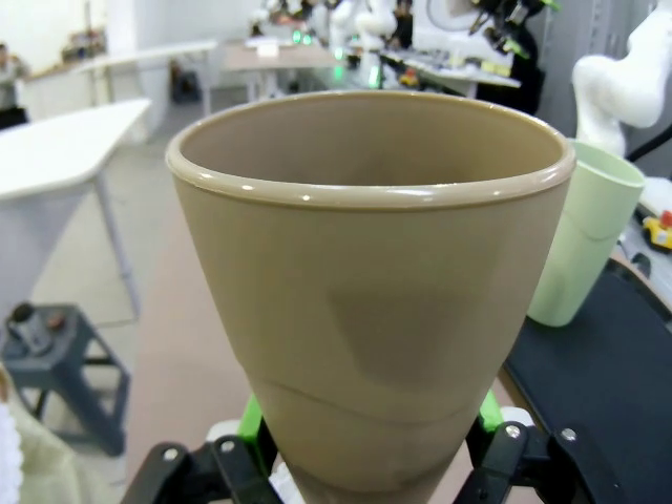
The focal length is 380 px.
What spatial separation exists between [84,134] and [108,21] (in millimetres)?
2702

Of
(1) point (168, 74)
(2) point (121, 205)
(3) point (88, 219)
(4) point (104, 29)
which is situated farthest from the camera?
(1) point (168, 74)

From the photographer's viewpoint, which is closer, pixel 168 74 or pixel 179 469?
pixel 179 469

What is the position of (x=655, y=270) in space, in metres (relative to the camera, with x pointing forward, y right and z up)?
(0.657, 0.731, -0.028)

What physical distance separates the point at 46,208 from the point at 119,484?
2148mm

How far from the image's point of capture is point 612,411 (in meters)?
0.241

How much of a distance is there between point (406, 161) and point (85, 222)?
2448mm

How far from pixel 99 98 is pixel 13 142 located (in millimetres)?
2529

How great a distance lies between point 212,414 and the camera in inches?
9.58

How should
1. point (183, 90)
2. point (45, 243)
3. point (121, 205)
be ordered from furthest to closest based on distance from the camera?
point (183, 90), point (121, 205), point (45, 243)

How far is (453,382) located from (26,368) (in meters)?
1.065

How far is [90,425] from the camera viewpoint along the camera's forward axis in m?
0.849

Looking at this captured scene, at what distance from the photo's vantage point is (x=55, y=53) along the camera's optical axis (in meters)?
2.750

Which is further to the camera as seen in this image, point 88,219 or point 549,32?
point 549,32

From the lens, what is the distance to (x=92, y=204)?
217.4cm

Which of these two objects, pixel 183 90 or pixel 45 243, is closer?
pixel 45 243

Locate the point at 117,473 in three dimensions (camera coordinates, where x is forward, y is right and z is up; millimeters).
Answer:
(859, -632, -623)

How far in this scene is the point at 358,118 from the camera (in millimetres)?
110

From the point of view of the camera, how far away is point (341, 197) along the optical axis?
0.152ft

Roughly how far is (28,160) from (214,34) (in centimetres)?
385.8

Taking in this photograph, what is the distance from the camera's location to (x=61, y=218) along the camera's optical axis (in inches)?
79.81

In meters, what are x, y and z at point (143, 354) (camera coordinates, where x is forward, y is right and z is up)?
(0.279, -0.156, -0.078)

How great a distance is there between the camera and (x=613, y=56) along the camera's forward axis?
89.60 inches
